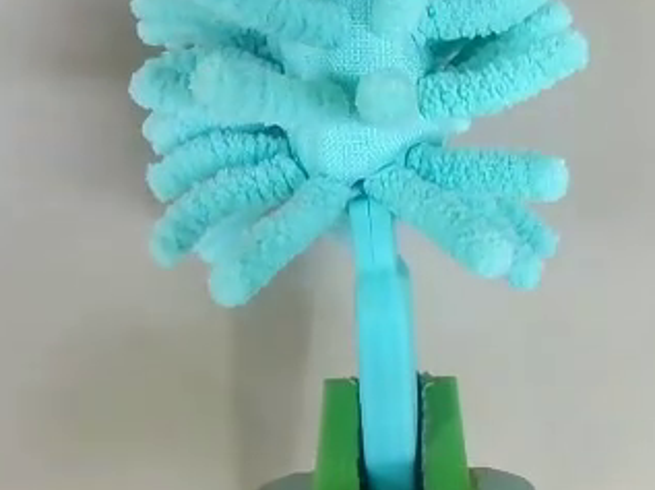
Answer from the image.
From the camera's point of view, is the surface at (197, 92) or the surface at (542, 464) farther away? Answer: the surface at (542, 464)
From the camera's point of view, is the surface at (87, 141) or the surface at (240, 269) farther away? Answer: the surface at (87, 141)
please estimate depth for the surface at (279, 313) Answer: 198 millimetres
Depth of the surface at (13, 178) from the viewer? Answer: 176 millimetres
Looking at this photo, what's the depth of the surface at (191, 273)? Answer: 191 millimetres
